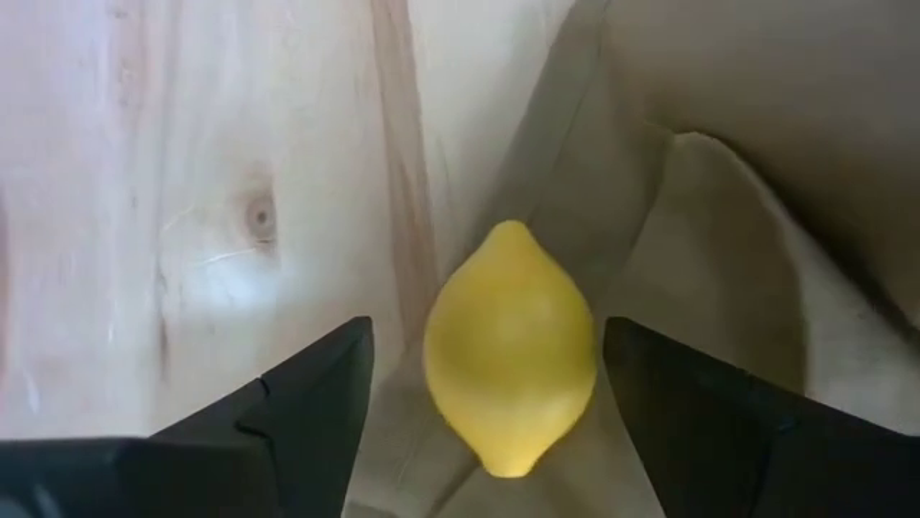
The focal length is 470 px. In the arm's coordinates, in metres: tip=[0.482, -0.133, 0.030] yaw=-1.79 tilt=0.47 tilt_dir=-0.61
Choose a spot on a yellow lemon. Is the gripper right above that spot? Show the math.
Yellow lemon: at (511, 346)
Going straight down, the gripper lands at: (502, 334)
Offset right in the picture ≈ 0.000 m
Offset up in the picture ≈ -0.002 m
Picture right, in the arm's axes = (cos(yaw), sin(yaw)) = (cos(-1.79), sin(-1.79)) = (-0.217, -0.976)
Picture up, in the arm's axes = (-sin(yaw), cos(yaw)) = (0.976, -0.217)
Move = offset right * picture right + offset up * picture up = 0.000 * (-0.217, -0.976) + (-0.002) * (0.976, -0.217) = (-0.002, 0.000) m
Target = tip + move = (0.482, -0.133) + (-0.002, 0.000) = (0.480, -0.133) m
Distance to move = sqrt((-0.002)^2 + 0.000^2) = 0.002 m
Lined up (within 0.02 m)? 0.002 < 0.02, so yes
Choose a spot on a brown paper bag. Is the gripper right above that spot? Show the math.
Brown paper bag: at (719, 216)
Going straight down, the gripper lands at: (502, 334)
Offset right in the picture ≈ 0.053 m
Offset up in the picture ≈ 0.029 m
Picture right, in the arm's axes = (cos(yaw), sin(yaw)) = (cos(-1.79), sin(-1.79)) = (-0.217, -0.976)
Picture up, in the arm's axes = (-sin(yaw), cos(yaw)) = (0.976, -0.217)
Move = offset right * picture right + offset up * picture up = 0.053 * (-0.217, -0.976) + 0.029 * (0.976, -0.217) = (0.017, -0.058) m
Target = tip + move = (0.482, -0.133) + (0.017, -0.058) = (0.499, -0.191) m
Distance to move = sqrt(0.017^2 + (-0.058)^2) = 0.060 m
Lined up (within 0.02 m)? 0.060 >= 0.02, so no
